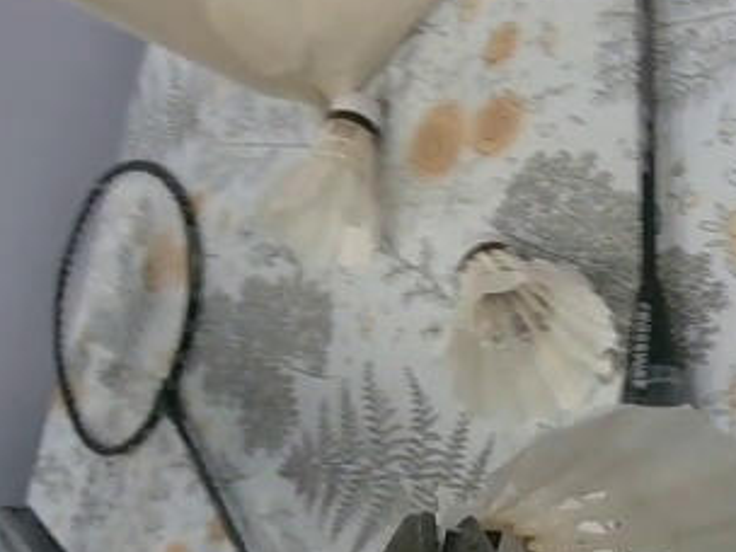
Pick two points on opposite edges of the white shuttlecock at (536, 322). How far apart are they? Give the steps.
Real size ~ 6.5 cm
Edges: (520, 420), (547, 263)
Apparent size = sqrt((547 - 520)**2 + (420 - 263)**2) = 159 px
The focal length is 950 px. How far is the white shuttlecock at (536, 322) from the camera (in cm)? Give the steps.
Depth = focal length * real size / apparent size = 950 * 6.5 / 159 = 38.8 cm
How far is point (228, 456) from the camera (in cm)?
55.2
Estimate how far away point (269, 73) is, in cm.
49.5
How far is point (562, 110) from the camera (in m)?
0.399
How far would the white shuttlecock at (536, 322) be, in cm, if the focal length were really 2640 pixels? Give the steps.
Depth = focal length * real size / apparent size = 2640 * 6.5 / 159 = 107.9 cm
